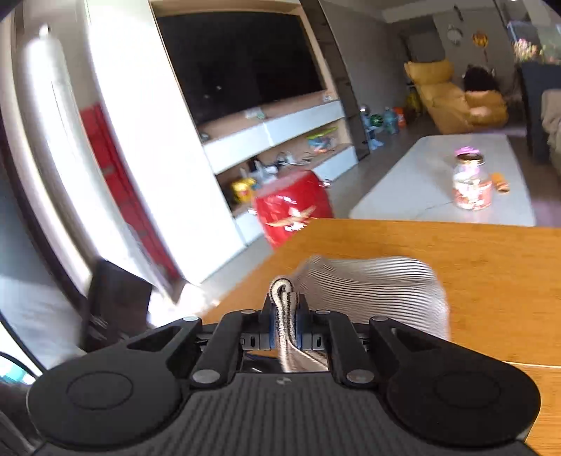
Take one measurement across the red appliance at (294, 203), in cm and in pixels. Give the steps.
Physical span ~ 23.9 cm
Edge pixels: (260, 222), (325, 187)
Span in the image = sqrt((325 - 260)**2 + (222 - 187)**2) = 74 px
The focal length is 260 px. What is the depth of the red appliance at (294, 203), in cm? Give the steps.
Distance = focal length * physical span / span in the image = 260 * 23.9 / 74 = 84.0 cm
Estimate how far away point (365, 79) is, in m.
3.224
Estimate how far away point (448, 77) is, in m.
1.892
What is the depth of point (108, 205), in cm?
108.1
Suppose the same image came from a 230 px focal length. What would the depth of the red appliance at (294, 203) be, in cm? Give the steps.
Distance = focal length * physical span / span in the image = 230 * 23.9 / 74 = 74.3 cm
